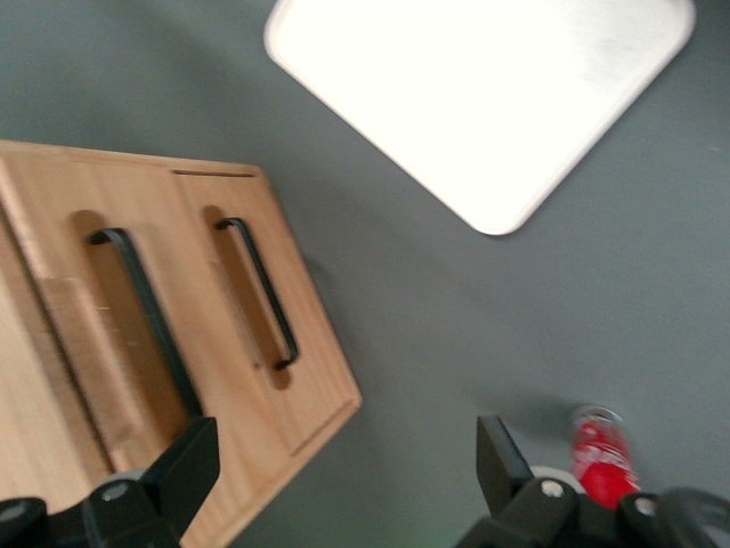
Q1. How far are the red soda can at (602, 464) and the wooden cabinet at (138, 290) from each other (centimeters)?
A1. 40.5 centimeters

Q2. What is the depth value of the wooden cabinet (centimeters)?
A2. 31.6 centimeters

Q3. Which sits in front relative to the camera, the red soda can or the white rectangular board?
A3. The red soda can

